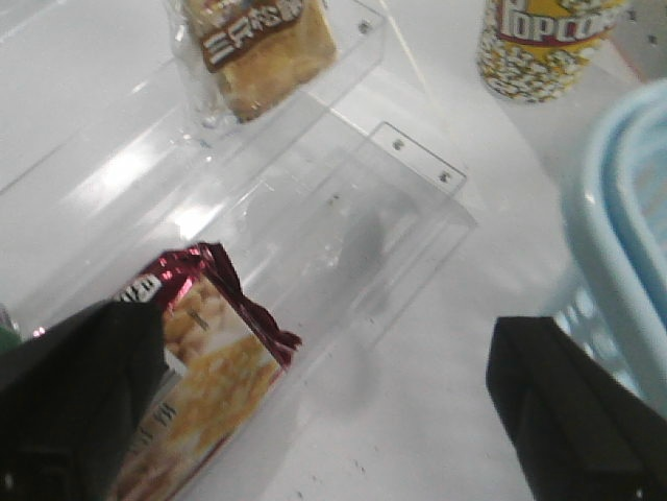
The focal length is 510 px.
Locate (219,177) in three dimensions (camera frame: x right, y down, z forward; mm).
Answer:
(-94, -40, 417)

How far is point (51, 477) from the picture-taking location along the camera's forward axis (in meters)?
0.066

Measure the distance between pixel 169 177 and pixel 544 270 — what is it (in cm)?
29.8

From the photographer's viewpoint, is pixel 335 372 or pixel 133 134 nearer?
pixel 335 372

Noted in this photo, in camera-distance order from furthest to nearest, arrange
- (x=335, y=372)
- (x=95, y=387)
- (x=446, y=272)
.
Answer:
(x=446, y=272) → (x=335, y=372) → (x=95, y=387)

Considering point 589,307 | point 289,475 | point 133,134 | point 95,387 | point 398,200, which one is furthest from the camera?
point 133,134

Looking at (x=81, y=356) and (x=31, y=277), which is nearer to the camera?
(x=81, y=356)

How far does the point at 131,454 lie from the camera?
0.836 feet

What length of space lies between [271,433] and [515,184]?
0.257 m

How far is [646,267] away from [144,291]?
206 millimetres

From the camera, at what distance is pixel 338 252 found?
0.383m

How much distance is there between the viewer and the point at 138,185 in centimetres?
41.6

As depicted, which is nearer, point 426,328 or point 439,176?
point 426,328

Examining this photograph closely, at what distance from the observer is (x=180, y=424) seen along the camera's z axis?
27.1cm

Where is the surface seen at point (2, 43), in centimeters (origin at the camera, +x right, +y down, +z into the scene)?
(-32.0, -17.7, 49.6)

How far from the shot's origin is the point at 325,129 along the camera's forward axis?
43.6 cm

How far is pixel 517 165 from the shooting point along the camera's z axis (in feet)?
1.348

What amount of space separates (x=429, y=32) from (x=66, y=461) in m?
0.483

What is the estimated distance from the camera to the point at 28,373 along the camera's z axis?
0.249 ft

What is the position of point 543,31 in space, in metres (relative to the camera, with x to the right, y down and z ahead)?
(0.149, -0.139, 0.368)

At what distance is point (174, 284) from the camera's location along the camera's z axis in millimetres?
243

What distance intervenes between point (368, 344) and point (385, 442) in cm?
6.1

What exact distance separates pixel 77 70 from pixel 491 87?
14.77 inches
